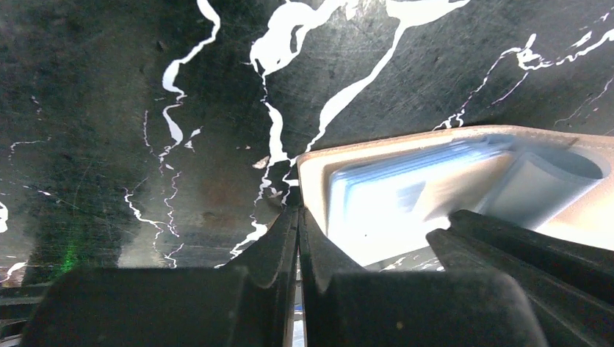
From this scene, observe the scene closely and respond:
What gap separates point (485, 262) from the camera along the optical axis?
0.412 feet

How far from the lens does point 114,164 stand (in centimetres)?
10.3

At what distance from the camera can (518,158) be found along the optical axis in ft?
0.407

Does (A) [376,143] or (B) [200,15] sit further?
(A) [376,143]

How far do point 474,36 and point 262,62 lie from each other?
58 mm

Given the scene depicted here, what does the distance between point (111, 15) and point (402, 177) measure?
9.9 cm

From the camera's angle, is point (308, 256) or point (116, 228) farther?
point (116, 228)

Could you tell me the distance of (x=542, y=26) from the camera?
8.7 centimetres

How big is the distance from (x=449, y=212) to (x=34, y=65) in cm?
16.0

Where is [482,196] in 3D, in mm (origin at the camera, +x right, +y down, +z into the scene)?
(80, 11, 146)

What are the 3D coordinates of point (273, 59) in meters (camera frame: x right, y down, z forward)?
(-0.009, -0.029, 0.082)

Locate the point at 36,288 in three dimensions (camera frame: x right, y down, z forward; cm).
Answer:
(-15.6, 6.6, 17.8)

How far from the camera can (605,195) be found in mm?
136

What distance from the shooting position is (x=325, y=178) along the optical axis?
0.403ft

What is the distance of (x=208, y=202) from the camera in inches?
5.22

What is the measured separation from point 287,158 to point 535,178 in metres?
0.096

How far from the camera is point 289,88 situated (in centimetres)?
9.0

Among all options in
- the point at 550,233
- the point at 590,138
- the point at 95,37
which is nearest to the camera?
the point at 95,37

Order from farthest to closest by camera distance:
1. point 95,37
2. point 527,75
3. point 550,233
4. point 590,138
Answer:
point 550,233
point 590,138
point 527,75
point 95,37

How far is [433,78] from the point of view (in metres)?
0.096

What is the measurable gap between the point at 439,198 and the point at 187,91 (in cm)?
11.0

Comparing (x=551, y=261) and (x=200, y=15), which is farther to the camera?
(x=551, y=261)

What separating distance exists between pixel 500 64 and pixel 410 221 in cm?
8.0
